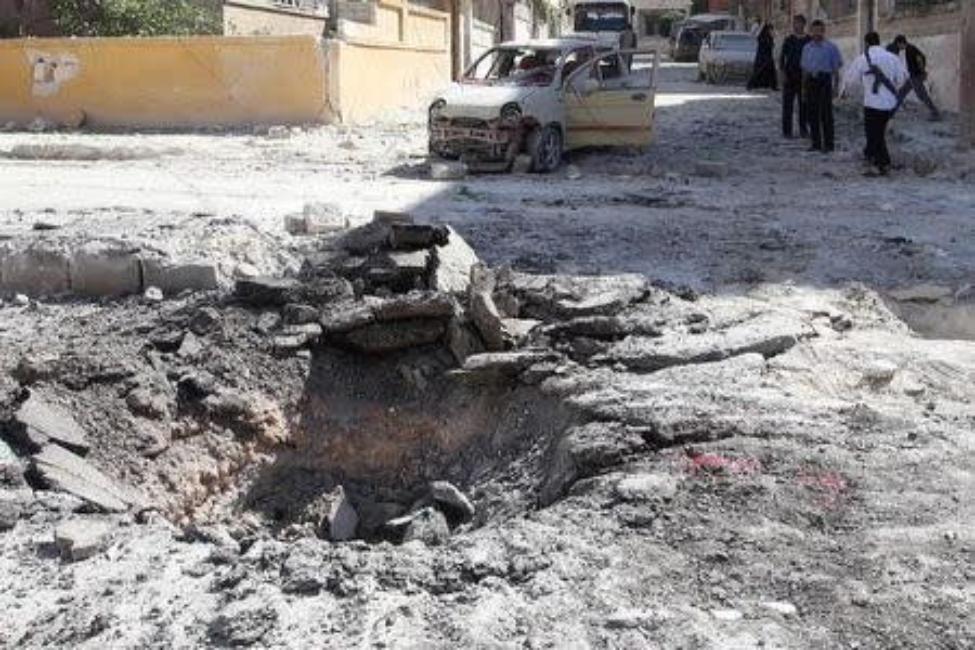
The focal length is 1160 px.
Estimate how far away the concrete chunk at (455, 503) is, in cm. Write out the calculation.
Endpoints: (429, 483), (475, 514)
Actual span ≈ 27.3 cm
Span in pixels = sqrt((475 - 429)^2 + (514 - 483)^2) = 55 px
Depth = focal length * actual span / span in pixels = 1160 * 27.3 / 55 = 575.8 cm
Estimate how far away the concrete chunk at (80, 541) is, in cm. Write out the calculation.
Endpoints: (52, 535), (113, 535)
Actual span ≈ 23.0 cm
Span in pixels = 113 - 52 = 61 px
Depth = focal length * actual span / span in pixels = 1160 * 23.0 / 61 = 437.4 cm
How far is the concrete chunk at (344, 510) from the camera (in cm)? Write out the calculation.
Endpoints: (341, 485), (341, 541)
Actual span ≈ 29.3 cm
Span in pixels = 541 - 485 = 56 px
Depth = focal length * actual span / span in pixels = 1160 * 29.3 / 56 = 606.9 cm
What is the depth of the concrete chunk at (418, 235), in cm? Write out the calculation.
Endpoints: (388, 237), (449, 237)
Actual span ≈ 39.9 cm
Span in pixels = 449 - 388 = 61 px
Depth = focal length * actual span / span in pixels = 1160 * 39.9 / 61 = 758.8 cm
